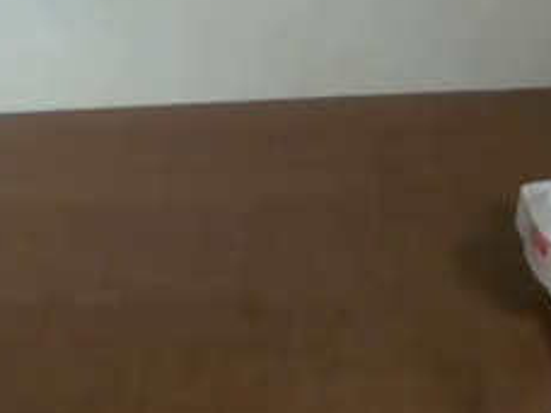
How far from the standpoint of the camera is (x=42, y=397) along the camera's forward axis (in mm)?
342

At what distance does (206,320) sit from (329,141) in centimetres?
21.3

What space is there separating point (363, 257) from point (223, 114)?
21.4cm

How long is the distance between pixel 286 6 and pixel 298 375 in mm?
322

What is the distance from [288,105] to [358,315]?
259 mm

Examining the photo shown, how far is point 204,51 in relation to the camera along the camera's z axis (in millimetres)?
603

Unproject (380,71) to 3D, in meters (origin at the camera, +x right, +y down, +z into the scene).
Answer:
(0.078, -0.104, 0.618)

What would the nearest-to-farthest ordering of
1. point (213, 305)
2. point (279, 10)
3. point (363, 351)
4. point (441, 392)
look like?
point (441, 392), point (363, 351), point (213, 305), point (279, 10)

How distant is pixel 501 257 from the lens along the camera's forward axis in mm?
436

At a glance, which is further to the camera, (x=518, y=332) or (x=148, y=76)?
(x=148, y=76)

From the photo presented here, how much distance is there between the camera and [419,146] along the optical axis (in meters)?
0.553

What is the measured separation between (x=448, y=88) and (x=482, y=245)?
213 millimetres

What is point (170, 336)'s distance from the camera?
38.0cm

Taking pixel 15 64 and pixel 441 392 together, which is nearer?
pixel 441 392

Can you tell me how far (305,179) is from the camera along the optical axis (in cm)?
51.5

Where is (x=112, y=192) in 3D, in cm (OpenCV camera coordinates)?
(-10.8, -1.0, 50.7)

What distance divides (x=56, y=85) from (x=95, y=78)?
3.3 centimetres

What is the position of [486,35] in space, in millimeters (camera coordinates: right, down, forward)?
(154, -128, 608)

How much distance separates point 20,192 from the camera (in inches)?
20.04

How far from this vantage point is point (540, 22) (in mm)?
606

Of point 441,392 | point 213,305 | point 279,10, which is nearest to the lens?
point 441,392

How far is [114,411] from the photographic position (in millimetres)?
335

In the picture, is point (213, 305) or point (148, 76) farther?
point (148, 76)
